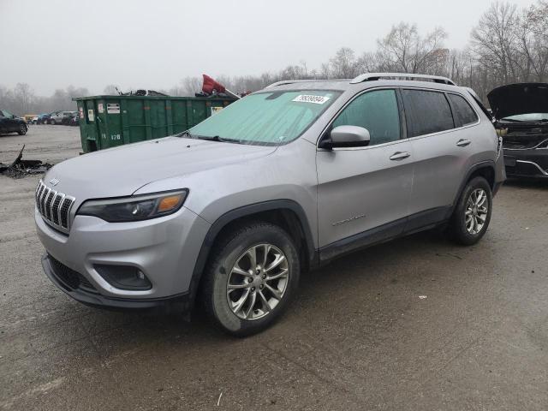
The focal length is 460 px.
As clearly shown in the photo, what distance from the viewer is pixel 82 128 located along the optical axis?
11953mm

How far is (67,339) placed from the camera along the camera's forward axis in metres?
3.15

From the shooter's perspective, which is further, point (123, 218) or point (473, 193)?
point (473, 193)

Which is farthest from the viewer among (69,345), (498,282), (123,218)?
(498,282)

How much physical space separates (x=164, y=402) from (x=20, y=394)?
33.0 inches

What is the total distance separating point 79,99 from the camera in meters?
11.6

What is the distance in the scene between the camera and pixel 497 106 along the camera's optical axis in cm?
903

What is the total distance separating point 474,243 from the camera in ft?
16.6

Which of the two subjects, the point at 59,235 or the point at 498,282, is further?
the point at 498,282

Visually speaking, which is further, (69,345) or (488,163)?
(488,163)

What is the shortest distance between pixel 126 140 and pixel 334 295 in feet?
28.0

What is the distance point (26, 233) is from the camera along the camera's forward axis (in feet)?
18.8

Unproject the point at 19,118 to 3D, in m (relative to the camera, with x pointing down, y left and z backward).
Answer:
(-5.42, 15.88, -28.47)

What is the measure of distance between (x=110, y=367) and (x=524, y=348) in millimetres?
2665

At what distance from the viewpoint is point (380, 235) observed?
12.8 feet

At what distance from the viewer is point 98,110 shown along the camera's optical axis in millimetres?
10875

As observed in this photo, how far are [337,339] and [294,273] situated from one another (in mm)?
539

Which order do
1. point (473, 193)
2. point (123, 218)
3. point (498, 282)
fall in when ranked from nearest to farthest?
1. point (123, 218)
2. point (498, 282)
3. point (473, 193)

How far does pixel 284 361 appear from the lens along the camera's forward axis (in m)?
2.88

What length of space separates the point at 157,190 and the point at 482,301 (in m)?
2.74

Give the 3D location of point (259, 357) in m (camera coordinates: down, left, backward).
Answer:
(0.97, 0.09, -2.93)

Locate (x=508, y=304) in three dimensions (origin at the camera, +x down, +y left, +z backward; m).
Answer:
(0.79, -1.87, -3.65)

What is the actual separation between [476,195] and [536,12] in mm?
47086
